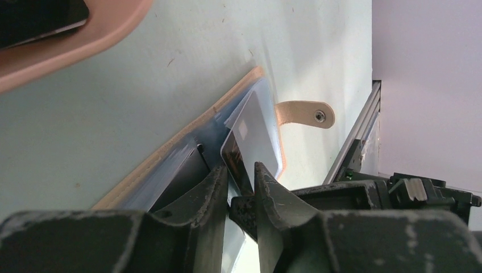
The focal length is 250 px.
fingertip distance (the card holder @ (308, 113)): 3.1 inches
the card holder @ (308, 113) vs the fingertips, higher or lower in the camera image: higher
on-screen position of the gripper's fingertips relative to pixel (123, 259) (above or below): above
